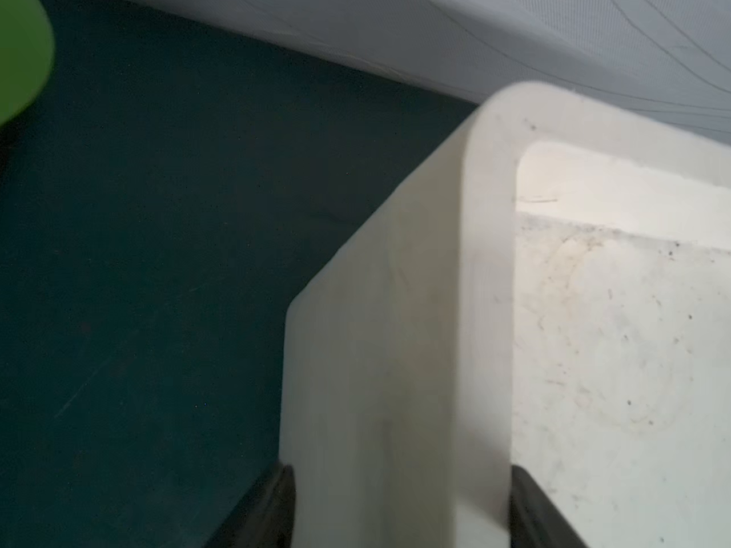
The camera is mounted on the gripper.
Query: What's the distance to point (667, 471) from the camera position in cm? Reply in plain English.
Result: I'd estimate 13.0 cm.
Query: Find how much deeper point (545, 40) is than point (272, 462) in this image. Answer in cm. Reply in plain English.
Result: 6.3 cm farther.
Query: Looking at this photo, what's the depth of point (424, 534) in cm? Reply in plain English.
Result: Close to 8.3 cm.
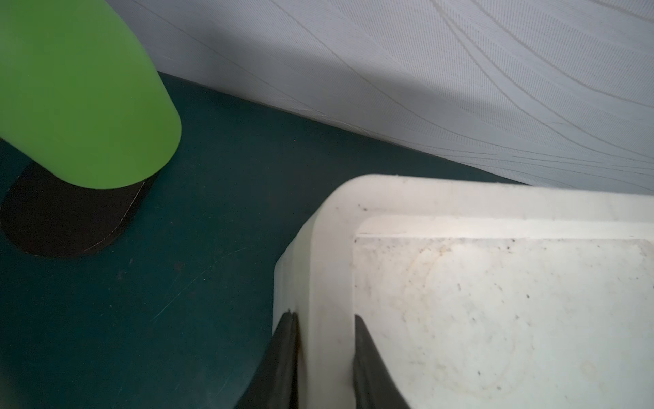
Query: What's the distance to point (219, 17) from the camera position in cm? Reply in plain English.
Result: I'd estimate 29.4 cm.
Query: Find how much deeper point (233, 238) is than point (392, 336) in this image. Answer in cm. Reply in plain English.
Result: 21.6 cm farther.
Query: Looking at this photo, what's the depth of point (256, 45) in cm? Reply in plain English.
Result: Close to 32.0 cm.
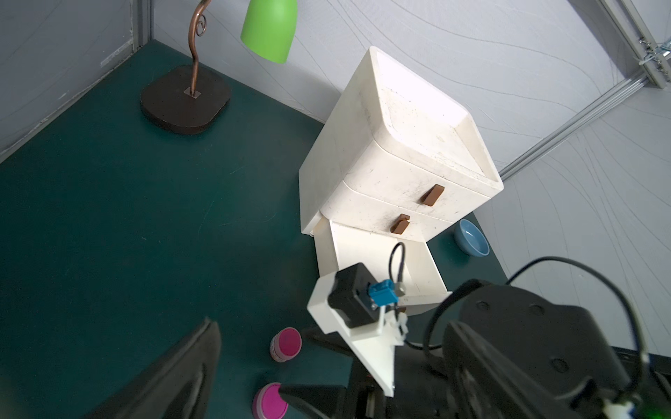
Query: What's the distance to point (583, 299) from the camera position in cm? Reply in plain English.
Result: I'd estimate 63.7 cm.
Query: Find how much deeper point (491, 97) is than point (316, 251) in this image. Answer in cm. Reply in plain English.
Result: 26.7 cm farther.
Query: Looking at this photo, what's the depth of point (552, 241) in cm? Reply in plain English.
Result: Close to 72.3 cm.
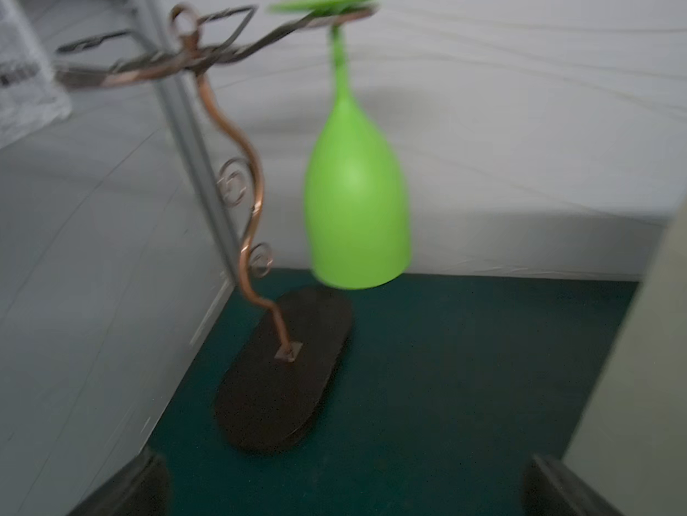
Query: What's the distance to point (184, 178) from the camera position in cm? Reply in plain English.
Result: I'd estimate 49.1 cm.
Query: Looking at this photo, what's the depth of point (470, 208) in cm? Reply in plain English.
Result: Close to 48.1 cm.
